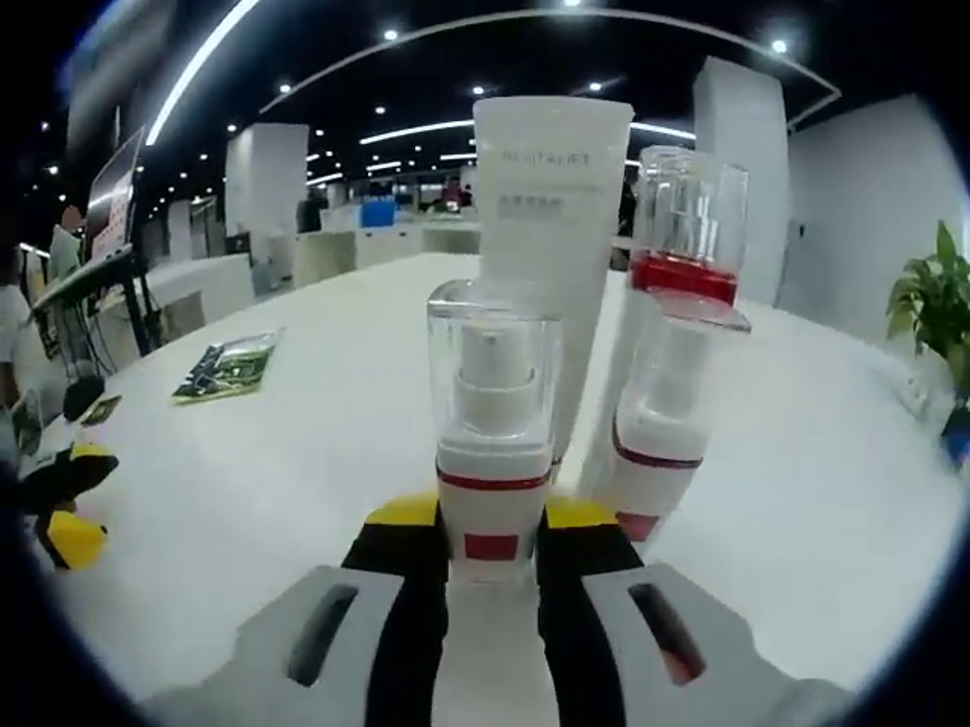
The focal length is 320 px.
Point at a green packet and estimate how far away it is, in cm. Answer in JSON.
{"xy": [231, 370], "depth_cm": 26.8}
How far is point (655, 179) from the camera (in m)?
0.087
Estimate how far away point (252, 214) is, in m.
3.047
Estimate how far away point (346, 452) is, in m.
0.205
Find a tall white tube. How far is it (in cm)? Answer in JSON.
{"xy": [550, 150], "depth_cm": 9.2}
